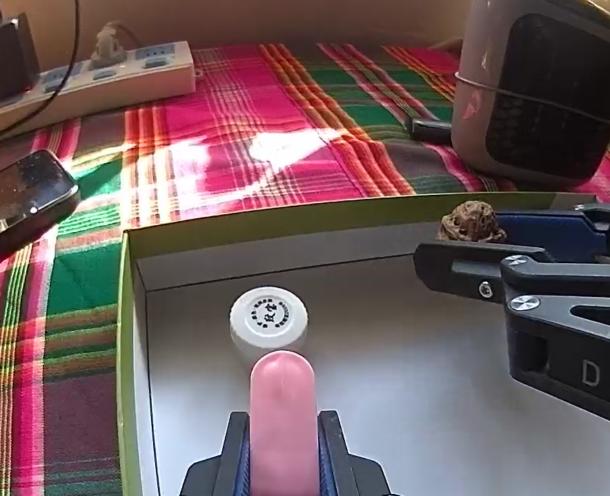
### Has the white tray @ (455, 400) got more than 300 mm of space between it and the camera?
nope

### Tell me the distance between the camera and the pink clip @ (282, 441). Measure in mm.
roughly 98 mm

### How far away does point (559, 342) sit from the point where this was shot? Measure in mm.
roughly 71 mm

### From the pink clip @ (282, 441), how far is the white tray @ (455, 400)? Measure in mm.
roughly 78 mm

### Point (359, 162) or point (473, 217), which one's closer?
point (473, 217)

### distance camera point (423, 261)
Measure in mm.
roughly 147 mm

